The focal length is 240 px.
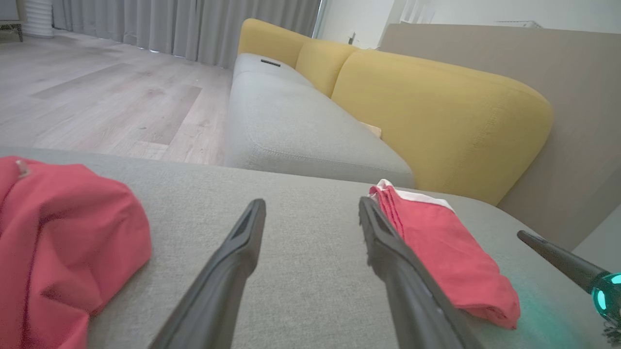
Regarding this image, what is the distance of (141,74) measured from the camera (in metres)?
1.878

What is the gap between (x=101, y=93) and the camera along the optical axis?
4.442ft

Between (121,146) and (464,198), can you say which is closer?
(464,198)

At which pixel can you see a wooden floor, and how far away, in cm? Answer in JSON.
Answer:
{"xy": [97, 97], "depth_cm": 129.4}

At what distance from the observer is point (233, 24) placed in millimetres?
2984

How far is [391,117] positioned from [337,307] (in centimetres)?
92.6

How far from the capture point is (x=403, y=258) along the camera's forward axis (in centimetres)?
7.3

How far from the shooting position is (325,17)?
2804 millimetres

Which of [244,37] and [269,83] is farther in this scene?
[244,37]

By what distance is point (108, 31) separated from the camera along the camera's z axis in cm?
266.3

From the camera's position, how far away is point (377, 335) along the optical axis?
0.194 metres

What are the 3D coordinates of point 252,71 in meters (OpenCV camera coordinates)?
(-0.341, -0.662, 1.371)

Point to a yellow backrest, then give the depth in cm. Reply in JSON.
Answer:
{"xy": [436, 106], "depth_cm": 77.5}

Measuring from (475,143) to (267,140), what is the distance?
57.9 centimetres

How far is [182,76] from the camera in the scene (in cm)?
219.6

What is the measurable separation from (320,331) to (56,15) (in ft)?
13.760

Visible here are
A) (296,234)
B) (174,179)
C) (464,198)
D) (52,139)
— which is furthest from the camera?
(52,139)

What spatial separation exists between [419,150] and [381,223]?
81.9 centimetres

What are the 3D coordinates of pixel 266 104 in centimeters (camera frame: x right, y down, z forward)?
(-15.1, -27.8, 81.1)
